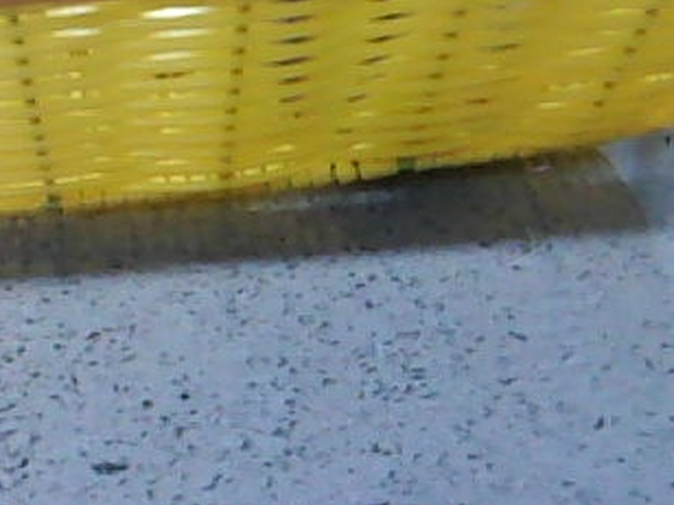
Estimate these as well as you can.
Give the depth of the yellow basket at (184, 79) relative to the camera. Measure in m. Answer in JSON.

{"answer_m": 0.212}

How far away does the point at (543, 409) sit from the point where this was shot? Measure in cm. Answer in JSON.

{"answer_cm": 20.4}

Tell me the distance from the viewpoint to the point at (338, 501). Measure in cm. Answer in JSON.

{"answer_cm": 18.3}

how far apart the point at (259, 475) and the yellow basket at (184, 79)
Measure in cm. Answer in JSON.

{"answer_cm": 7.9}

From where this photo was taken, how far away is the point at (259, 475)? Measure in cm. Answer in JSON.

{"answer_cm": 18.7}

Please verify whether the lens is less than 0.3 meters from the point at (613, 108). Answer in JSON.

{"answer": true}

